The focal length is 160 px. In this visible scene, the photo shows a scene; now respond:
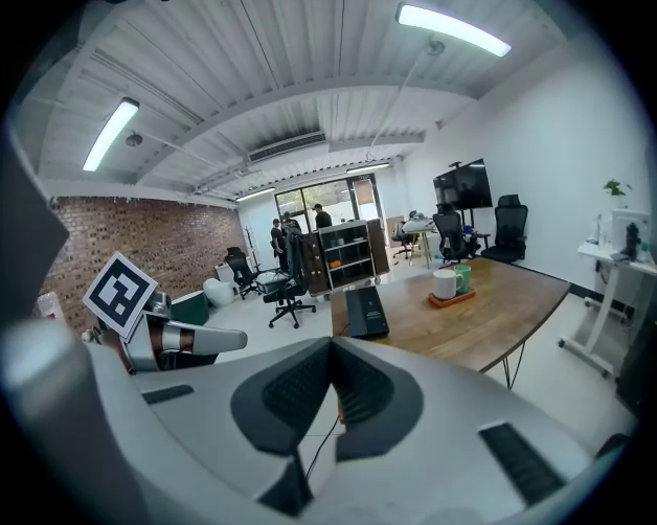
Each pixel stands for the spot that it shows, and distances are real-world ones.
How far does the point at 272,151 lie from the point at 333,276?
87.67 inches

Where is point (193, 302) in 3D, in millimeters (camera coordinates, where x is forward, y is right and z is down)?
(2053, -2182, 654)

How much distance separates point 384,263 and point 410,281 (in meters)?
1.649

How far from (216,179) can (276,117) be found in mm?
1832

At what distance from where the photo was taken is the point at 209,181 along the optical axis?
102.08 inches

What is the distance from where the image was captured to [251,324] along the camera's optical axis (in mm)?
1910

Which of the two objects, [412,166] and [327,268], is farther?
[412,166]

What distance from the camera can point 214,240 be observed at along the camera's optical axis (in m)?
3.361

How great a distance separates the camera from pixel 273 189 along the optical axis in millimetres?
3844

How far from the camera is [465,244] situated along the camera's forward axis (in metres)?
1.666

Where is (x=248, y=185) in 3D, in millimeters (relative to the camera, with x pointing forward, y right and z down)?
(3857, -2222, -2133)

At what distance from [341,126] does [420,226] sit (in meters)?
2.164

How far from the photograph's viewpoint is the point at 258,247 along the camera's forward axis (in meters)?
4.595

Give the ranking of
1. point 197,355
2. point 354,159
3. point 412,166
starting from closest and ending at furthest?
point 197,355
point 412,166
point 354,159

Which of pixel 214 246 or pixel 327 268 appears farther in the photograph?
pixel 214 246

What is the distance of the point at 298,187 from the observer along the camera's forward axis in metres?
4.300

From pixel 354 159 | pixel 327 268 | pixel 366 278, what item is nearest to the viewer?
pixel 327 268

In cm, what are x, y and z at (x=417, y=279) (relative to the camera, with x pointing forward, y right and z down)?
(69.2, 42.5, 8.3)

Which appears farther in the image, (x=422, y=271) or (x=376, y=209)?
(x=376, y=209)

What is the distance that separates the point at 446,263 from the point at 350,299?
2693mm

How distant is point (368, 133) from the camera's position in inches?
99.33

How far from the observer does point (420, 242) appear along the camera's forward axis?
10.772ft

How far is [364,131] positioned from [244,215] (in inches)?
156.67
